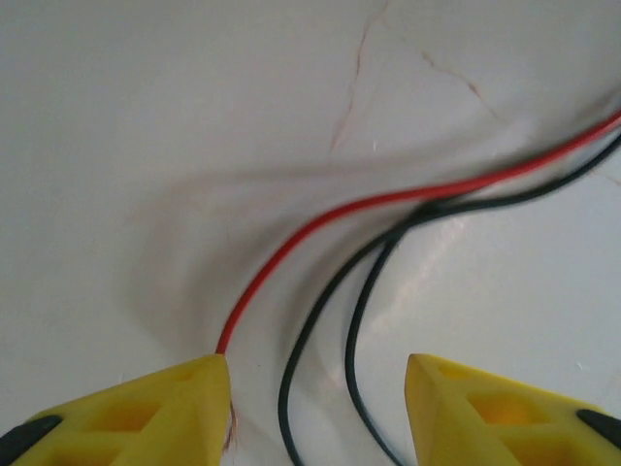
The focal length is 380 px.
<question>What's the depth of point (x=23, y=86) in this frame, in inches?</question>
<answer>4.0 inches</answer>
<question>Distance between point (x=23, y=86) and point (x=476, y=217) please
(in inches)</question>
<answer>5.3 inches</answer>
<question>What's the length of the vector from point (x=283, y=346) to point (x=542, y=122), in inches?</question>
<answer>4.1 inches</answer>
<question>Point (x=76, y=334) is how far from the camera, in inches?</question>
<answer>4.6 inches</answer>
